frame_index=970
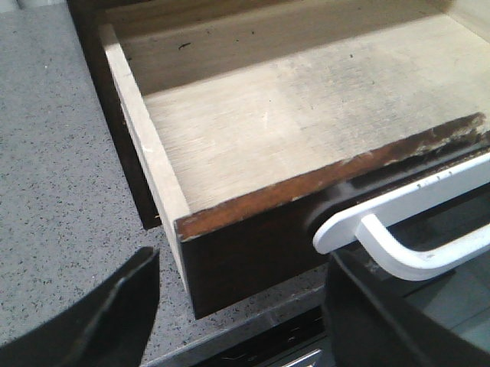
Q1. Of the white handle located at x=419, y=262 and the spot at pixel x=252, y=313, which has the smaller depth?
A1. The white handle located at x=419, y=262

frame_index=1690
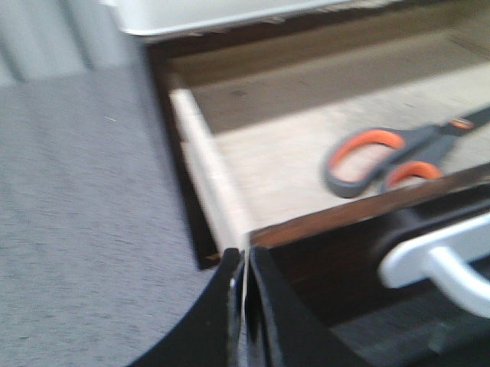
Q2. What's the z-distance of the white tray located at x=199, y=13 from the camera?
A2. Approx. 22.3 cm

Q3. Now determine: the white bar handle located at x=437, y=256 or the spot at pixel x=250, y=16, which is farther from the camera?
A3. The spot at pixel x=250, y=16

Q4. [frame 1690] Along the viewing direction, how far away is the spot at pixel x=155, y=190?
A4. Approx. 43.5 cm

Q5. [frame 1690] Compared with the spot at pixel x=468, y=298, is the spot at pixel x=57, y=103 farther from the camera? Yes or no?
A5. Yes

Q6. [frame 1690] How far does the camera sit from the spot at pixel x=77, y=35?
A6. Approx. 66.0 cm

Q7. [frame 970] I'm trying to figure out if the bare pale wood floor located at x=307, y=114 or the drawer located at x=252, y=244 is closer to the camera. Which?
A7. The drawer

